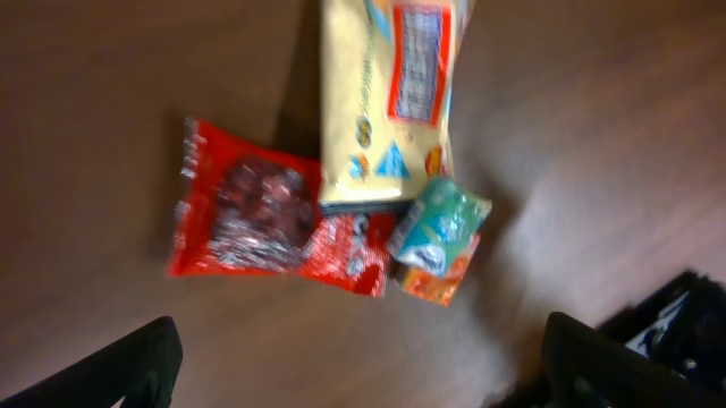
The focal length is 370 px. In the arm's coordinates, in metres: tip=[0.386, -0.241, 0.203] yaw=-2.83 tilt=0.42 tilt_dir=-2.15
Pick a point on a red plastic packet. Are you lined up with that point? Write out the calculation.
Red plastic packet: pixel (247, 211)
Where the gripper would land: (279, 202)
Error right in the picture ~ -0.023 m
Error up in the picture ~ -0.005 m
Picture right, in the arm's axes = (cos(yaw), sin(yaw)) = (cos(-2.83), sin(-2.83)) = (-0.952, -0.307)
Picture up, in the arm's axes = (-sin(yaw), cos(yaw)) = (0.307, -0.952)
Move = error right * picture right + error up * picture up = -0.023 * (-0.952, -0.307) + (-0.005) * (0.307, -0.952) = (0.020, 0.012) m
New position = tip + move = (0.386, -0.241) + (0.020, 0.012) = (0.406, -0.229) m
Length of the move = sqrt(0.020**2 + 0.012**2) = 0.023 m
Lined up (within 0.02 m)? 0.023 >= 0.02, so no
